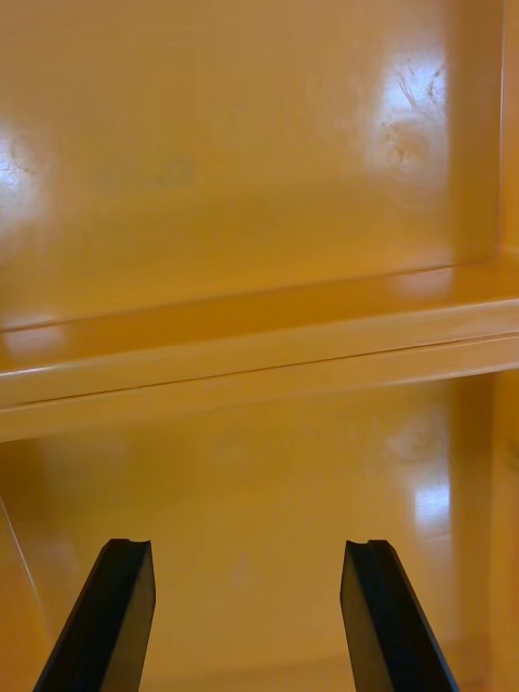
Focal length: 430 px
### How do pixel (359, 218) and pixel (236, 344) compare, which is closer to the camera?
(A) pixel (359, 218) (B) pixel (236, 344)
B

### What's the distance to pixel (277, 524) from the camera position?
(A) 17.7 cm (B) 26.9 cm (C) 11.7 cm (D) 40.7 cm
B

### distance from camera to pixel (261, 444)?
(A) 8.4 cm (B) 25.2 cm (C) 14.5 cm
B

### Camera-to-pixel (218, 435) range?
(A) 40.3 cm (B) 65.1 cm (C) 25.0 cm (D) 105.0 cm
C

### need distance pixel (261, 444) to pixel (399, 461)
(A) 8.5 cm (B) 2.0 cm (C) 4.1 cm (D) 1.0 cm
A

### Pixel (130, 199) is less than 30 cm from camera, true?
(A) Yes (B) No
A

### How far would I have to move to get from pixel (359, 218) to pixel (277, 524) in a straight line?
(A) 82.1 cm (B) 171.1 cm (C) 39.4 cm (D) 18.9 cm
D

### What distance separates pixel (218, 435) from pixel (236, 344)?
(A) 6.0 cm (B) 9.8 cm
B

